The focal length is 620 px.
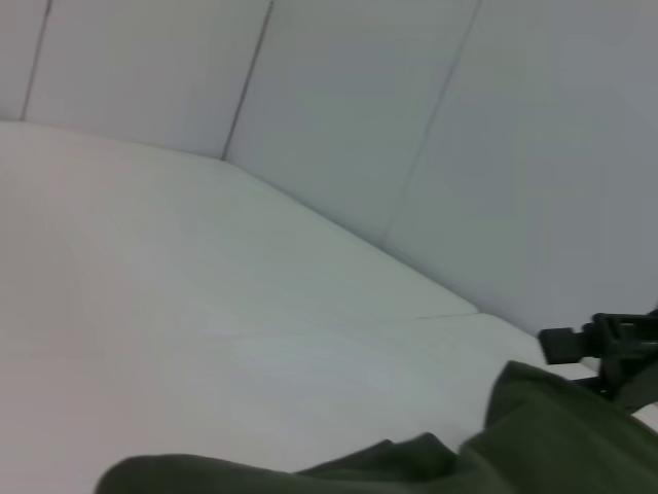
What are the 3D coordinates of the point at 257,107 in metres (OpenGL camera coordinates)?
(-0.120, 0.268, -1.169)

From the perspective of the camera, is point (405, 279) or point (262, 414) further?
point (405, 279)

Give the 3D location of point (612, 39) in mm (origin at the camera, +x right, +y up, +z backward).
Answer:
(368, 269, -802)

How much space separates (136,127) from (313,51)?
32.8 centimetres

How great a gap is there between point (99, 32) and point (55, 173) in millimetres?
302

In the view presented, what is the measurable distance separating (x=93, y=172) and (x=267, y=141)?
41.2 centimetres

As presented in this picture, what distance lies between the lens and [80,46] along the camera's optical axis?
3.036ft

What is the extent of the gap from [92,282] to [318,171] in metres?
0.637

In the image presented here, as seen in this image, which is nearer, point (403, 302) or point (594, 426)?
point (594, 426)

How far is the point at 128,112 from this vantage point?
3.372 ft

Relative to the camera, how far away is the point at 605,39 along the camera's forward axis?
2.650ft

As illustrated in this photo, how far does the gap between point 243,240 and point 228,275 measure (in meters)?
0.141

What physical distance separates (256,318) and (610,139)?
531 millimetres

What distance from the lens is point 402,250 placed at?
0.989 m

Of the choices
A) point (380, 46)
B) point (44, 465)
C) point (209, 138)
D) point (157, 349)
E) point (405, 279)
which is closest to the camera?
point (44, 465)

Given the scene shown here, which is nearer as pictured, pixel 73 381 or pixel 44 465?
pixel 44 465

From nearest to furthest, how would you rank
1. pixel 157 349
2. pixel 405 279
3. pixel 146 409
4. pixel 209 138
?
1. pixel 146 409
2. pixel 157 349
3. pixel 405 279
4. pixel 209 138

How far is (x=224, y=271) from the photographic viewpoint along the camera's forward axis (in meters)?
0.637

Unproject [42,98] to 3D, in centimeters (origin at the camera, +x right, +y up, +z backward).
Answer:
(-40.5, 22.2, -91.7)

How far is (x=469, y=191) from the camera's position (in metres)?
0.920

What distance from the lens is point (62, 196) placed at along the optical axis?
2.216 feet

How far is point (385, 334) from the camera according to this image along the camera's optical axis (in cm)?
63.5

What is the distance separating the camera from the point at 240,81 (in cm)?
116.8
